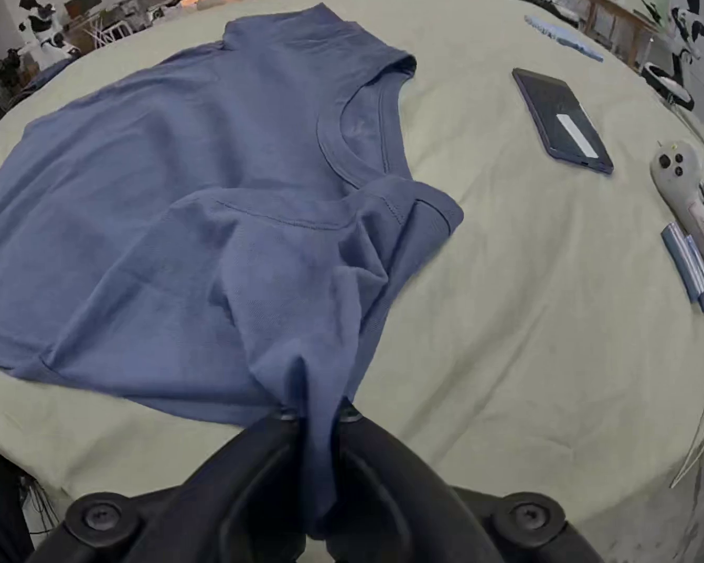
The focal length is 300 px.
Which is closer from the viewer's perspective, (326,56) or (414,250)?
(414,250)

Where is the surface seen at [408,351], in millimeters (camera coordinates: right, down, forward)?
(28, 34, 141)

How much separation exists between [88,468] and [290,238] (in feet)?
0.63

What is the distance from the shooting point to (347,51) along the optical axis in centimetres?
28.4

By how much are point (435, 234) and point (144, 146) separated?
0.27 meters

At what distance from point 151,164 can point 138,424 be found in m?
0.21

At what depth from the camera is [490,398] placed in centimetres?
12.9

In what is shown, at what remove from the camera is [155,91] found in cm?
26.6

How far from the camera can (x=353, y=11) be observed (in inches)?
15.48

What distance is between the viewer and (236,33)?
315 millimetres

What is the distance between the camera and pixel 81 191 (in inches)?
7.48

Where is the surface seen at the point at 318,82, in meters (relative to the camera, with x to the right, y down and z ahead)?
(-0.028, -0.194, 0.246)

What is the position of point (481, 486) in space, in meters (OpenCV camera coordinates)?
(0.063, 0.095, 0.111)

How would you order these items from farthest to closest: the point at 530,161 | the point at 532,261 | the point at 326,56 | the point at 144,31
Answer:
the point at 144,31 > the point at 326,56 > the point at 530,161 > the point at 532,261

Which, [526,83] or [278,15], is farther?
[278,15]

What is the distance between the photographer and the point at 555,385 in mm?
128

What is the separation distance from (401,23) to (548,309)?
0.46 m

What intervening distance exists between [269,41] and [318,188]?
0.30 metres

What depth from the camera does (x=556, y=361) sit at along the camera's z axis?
13.4 centimetres

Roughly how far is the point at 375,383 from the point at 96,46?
5.18 meters

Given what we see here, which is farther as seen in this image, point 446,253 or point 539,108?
point 539,108

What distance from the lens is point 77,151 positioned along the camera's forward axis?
221 millimetres

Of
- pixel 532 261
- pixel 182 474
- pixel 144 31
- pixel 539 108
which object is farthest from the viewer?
pixel 144 31
